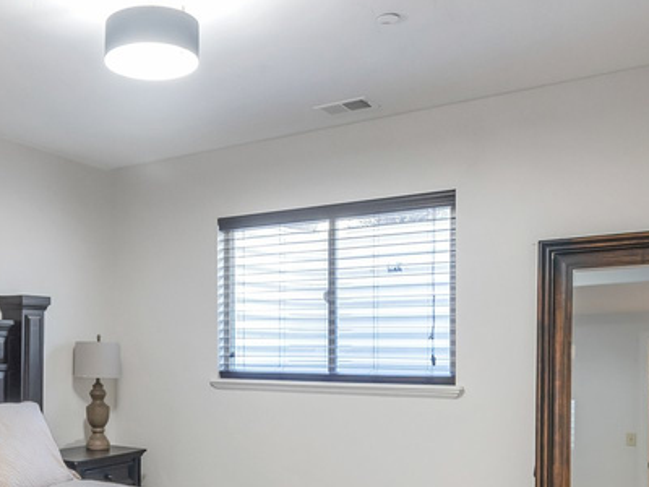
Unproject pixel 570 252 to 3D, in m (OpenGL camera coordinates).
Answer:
(1.04, -0.07, -3.74)

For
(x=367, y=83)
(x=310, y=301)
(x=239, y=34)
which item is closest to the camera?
(x=239, y=34)

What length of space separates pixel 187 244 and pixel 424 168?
1491mm

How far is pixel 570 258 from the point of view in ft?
12.3

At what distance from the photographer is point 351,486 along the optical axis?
4.11m

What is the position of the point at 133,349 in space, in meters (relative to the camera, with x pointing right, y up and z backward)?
(-1.24, -0.69, -4.84)

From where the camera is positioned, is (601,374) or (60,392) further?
(60,392)

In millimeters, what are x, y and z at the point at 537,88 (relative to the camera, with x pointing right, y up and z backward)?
(930, 679, -3971)

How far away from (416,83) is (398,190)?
622 mm

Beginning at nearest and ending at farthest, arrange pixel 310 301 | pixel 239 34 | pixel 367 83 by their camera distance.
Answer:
pixel 239 34 → pixel 367 83 → pixel 310 301

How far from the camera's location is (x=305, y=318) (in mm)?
4432

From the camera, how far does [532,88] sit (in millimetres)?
3973

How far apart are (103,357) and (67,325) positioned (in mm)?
348

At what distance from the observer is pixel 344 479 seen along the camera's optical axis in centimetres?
413

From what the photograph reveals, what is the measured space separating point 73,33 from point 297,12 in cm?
83

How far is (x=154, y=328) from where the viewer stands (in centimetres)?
479

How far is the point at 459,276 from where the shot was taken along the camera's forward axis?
159 inches

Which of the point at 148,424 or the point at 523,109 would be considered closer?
the point at 523,109

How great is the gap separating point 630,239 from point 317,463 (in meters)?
1.85

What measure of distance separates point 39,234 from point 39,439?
4.60 feet

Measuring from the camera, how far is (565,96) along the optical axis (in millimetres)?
3920

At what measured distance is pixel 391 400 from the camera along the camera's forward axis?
4.09 m
